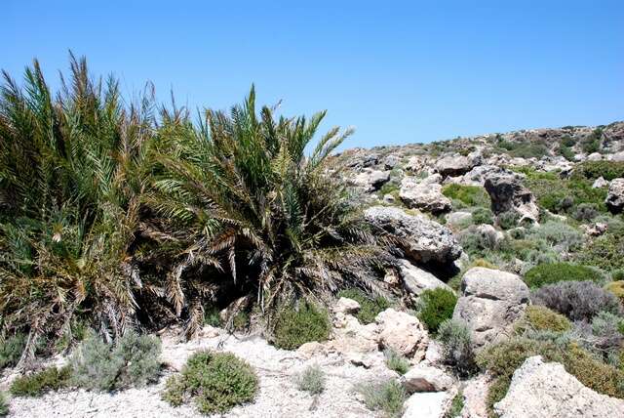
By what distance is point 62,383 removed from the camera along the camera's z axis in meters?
4.81

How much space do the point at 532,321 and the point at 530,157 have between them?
122 ft

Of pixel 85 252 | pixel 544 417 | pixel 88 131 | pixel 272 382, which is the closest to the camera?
pixel 544 417

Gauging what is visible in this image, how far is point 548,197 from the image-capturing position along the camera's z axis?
16.5 metres

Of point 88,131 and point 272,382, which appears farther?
point 88,131

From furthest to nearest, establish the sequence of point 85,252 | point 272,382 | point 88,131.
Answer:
1. point 88,131
2. point 85,252
3. point 272,382

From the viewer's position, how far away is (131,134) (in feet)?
23.3

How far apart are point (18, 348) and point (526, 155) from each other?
1606 inches

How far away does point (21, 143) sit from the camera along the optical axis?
648 cm

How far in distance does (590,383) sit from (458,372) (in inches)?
57.6

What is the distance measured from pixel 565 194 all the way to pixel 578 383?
1500 cm

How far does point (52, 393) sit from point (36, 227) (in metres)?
2.26

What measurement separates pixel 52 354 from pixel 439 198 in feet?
35.2

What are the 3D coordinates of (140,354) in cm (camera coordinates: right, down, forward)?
(-184, 156, 508)

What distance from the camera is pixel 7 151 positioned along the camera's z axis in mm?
6406

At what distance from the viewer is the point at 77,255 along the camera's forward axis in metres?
5.99

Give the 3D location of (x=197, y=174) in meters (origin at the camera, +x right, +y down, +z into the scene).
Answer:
(-1.62, -0.49, 6.66)

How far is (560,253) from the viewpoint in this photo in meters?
10.2

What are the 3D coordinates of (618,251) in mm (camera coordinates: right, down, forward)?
(6296, 871, 9688)

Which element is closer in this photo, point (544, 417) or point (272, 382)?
point (544, 417)

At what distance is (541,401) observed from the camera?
3.57 metres

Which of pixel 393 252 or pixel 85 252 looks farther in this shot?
pixel 393 252

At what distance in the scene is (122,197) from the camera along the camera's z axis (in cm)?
662
